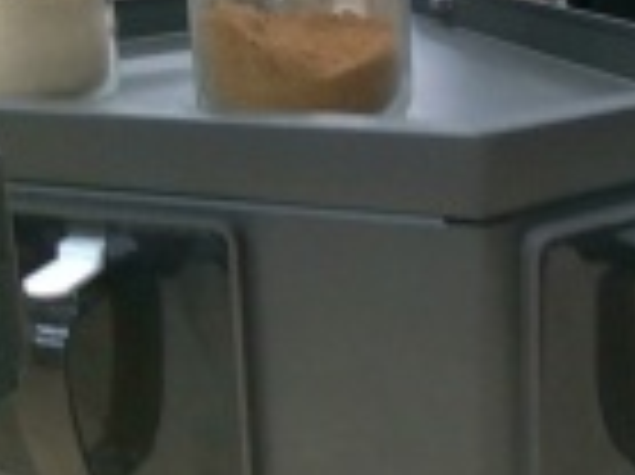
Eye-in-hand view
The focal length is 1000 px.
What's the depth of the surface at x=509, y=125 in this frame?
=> 20.6 centimetres
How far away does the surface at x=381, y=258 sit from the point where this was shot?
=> 22.4 centimetres
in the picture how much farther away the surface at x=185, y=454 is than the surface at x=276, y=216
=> 3.5 centimetres
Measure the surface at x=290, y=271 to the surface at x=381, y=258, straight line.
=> 2.4 centimetres
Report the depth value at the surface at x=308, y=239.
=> 23.1 centimetres
